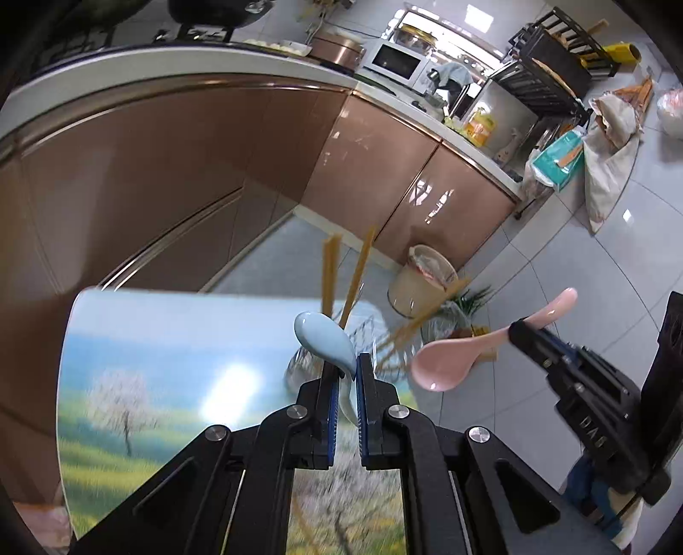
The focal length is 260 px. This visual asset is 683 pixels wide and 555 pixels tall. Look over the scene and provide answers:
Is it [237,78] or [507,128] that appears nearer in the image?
[237,78]

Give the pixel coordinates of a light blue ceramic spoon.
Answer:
(325,342)

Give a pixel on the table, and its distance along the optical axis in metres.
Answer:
(171, 362), 0.297 metres

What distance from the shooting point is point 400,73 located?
3.663 feet

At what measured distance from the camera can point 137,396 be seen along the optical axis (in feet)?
0.795

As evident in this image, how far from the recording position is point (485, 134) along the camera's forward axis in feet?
3.808

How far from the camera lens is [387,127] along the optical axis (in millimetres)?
950

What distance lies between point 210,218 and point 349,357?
64.5cm

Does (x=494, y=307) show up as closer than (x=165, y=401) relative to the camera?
No

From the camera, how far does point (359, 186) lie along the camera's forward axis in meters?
1.168

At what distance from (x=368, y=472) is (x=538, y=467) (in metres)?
0.519

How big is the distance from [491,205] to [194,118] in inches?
44.98

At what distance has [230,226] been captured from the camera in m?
0.744

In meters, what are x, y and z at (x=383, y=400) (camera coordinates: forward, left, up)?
(0.087, -0.013, -0.039)

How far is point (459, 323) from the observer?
1080 millimetres

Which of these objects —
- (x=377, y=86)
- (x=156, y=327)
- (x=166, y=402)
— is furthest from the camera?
(x=377, y=86)

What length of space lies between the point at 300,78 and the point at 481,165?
797mm

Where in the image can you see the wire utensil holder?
[299,367]

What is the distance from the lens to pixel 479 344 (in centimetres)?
17.6

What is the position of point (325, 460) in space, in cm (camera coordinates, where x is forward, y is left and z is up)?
(6.8, 0.7, -5.1)
